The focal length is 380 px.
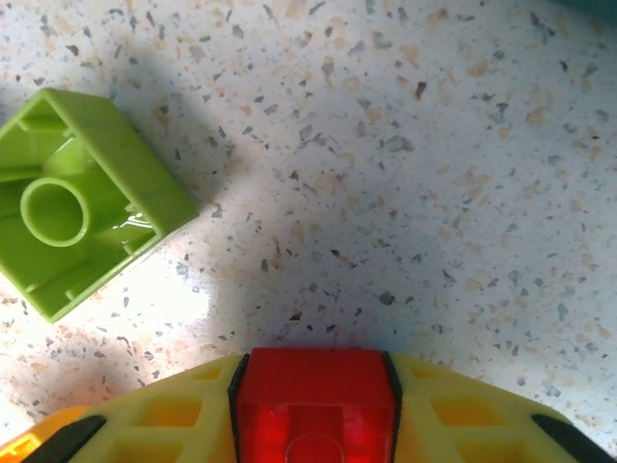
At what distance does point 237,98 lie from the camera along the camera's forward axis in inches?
3.26

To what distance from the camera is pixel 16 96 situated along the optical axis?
8.6 centimetres

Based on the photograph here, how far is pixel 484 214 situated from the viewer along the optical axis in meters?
0.086

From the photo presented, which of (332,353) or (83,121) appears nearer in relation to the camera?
(83,121)

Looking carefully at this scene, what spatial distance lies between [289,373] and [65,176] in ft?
0.199

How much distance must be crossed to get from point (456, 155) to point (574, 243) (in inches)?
1.36

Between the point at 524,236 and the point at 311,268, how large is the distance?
0.050m

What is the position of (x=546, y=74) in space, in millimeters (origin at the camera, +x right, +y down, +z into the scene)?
(49, -33, 78)

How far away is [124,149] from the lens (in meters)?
0.073

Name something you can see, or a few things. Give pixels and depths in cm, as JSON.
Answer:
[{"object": "upturned green brick", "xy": [72, 213], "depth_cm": 7.6}, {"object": "small red brick", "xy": [313, 399], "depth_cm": 7.6}]

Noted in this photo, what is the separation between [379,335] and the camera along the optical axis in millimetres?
95

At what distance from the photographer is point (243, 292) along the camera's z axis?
0.094 meters

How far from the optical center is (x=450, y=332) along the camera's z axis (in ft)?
0.306

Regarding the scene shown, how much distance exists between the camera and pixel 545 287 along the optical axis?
89 millimetres

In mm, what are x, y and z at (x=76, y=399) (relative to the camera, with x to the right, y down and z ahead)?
(-66, 47, 106)

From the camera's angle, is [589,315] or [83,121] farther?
[589,315]

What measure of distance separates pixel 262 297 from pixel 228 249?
0.015 m
